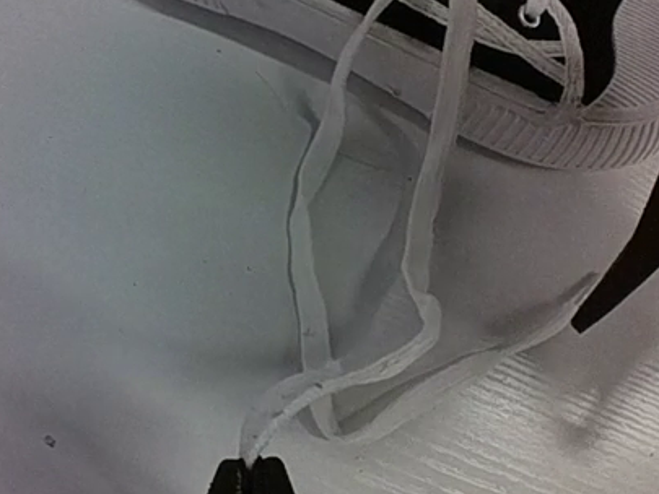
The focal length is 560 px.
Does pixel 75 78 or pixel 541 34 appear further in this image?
pixel 75 78

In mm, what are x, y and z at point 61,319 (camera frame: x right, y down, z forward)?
(-93, 27, 178)

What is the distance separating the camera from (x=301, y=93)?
0.200m

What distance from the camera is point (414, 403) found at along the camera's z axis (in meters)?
0.181

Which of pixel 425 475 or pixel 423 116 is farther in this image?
pixel 423 116

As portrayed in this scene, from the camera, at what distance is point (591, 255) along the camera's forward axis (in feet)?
0.640

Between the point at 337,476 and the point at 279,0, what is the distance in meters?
0.161

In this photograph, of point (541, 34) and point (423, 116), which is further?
point (423, 116)

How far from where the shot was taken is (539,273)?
192mm

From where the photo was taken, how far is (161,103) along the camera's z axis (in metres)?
0.196

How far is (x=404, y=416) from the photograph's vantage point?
0.180m

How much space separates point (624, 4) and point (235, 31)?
0.151 metres

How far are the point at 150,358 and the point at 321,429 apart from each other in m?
0.062

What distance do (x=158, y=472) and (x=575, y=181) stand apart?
0.602ft

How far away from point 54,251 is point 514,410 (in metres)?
0.173

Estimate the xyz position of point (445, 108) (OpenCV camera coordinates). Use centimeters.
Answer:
(3.9, -4.5, 17.6)

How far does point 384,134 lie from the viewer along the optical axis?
7.80 inches

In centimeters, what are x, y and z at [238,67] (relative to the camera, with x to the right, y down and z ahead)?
(-3.4, -6.8, 20.0)

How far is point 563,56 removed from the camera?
6.41 inches

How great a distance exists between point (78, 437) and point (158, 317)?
0.052 metres

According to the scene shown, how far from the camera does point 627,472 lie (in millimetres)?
181
